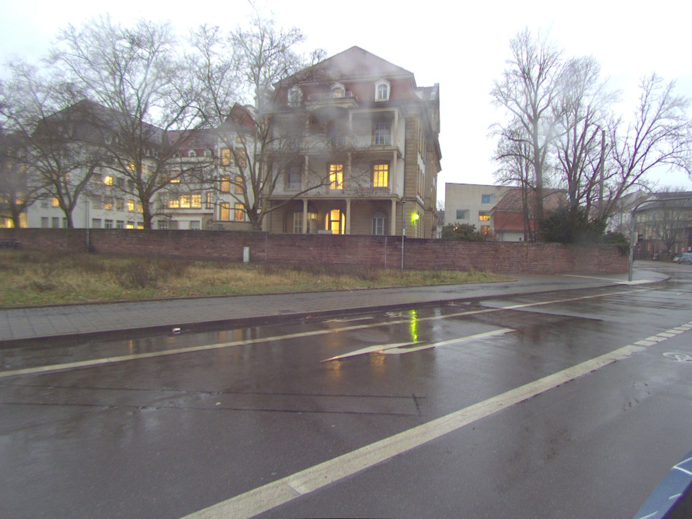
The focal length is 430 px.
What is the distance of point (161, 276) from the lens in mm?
14526

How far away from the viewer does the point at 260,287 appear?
13.3 m

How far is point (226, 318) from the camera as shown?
8.98 meters

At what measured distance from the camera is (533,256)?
3169 cm

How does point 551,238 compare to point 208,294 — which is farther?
point 551,238

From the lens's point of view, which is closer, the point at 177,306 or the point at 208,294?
the point at 177,306

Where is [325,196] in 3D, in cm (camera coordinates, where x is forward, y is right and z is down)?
(4188, -198, -598)

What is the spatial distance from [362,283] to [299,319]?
7095 millimetres

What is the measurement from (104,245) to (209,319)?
3550cm

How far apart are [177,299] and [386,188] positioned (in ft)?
111

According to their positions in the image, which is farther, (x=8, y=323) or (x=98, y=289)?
(x=98, y=289)

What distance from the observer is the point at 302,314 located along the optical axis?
1021cm

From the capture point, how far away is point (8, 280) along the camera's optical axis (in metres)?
11.8

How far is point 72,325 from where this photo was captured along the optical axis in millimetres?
7655

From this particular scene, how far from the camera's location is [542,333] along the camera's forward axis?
8502mm

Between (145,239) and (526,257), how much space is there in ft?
101

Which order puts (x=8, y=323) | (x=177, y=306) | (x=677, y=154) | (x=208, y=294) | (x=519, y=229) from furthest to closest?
(x=519, y=229)
(x=677, y=154)
(x=208, y=294)
(x=177, y=306)
(x=8, y=323)

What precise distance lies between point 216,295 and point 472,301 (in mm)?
8373

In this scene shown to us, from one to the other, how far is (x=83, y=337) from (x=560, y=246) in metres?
32.7

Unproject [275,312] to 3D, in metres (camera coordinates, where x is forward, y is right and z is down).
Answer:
(9.86, -1.62, 1.16)

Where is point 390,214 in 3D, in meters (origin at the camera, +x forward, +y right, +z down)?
(43.19, 4.52, -4.38)

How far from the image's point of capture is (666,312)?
1241cm

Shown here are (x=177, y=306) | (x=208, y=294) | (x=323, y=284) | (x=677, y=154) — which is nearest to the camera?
(x=177, y=306)
